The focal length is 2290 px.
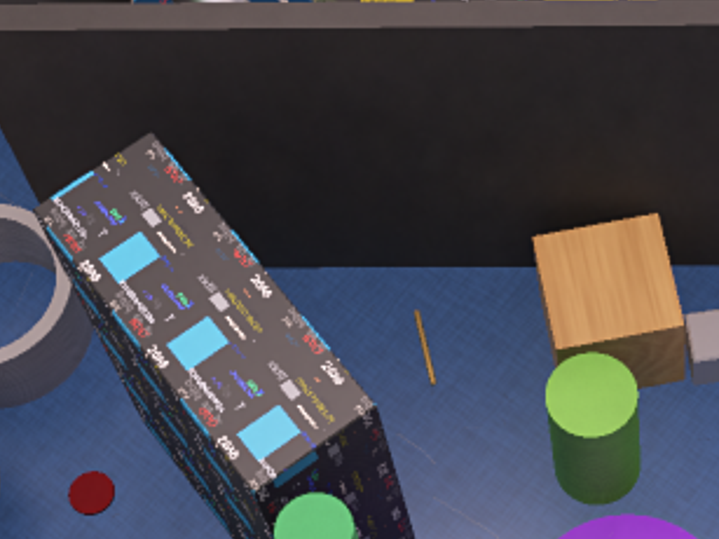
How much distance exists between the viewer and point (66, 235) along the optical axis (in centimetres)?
95.7

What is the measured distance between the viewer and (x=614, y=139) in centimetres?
105.1

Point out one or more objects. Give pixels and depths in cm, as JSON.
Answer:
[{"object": "block", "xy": [612, 296], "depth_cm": 108.5}, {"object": "coin", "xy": [92, 493], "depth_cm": 113.8}]

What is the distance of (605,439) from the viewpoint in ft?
3.393

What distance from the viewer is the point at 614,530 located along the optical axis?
1.091 metres

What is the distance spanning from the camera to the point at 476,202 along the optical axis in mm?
1112

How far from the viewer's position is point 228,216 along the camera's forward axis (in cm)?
114.1

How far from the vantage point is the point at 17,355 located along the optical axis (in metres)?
1.127

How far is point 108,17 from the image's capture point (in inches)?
39.44
